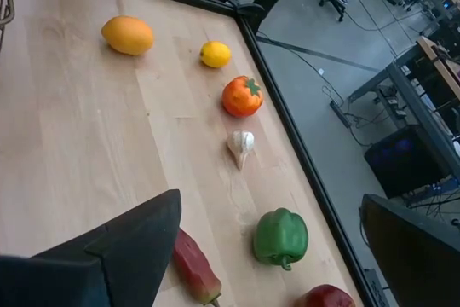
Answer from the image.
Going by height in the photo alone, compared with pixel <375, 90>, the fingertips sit lower.
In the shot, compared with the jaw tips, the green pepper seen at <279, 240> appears lower.
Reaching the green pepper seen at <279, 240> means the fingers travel 0.032 m right, 0.195 m down and 0.228 m forward.
